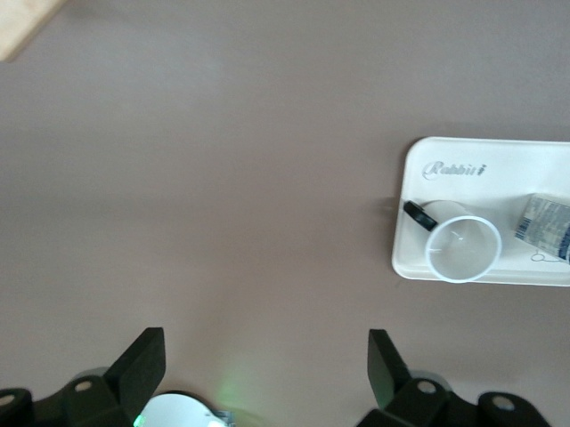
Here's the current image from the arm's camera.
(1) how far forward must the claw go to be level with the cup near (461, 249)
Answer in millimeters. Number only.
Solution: 355
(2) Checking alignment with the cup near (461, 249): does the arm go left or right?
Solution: right
